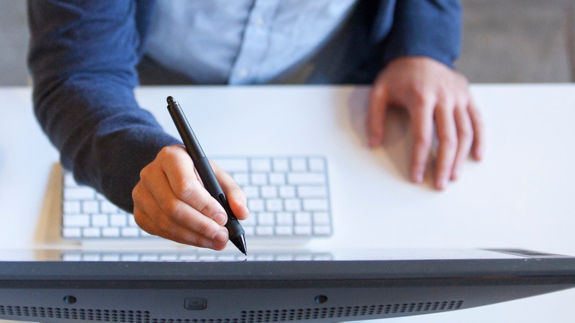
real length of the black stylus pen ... 14 centimeters.
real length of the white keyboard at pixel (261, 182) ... 31 centimeters.
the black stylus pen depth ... 59 centimeters.
